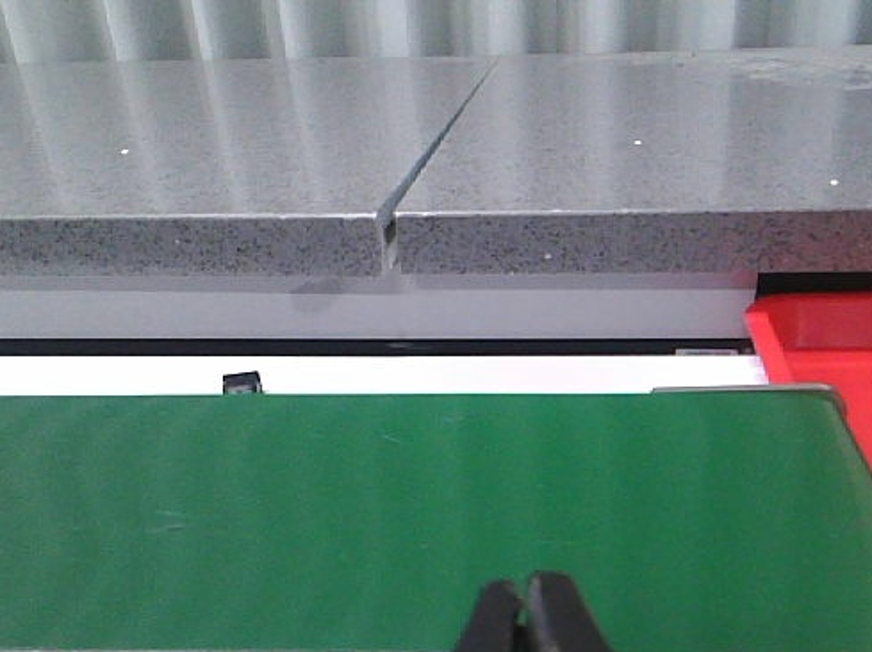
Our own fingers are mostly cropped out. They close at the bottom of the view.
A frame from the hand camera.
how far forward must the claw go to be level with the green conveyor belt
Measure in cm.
Around 16.5 centimeters
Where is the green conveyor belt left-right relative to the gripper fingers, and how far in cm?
Right by 6.2 centimeters
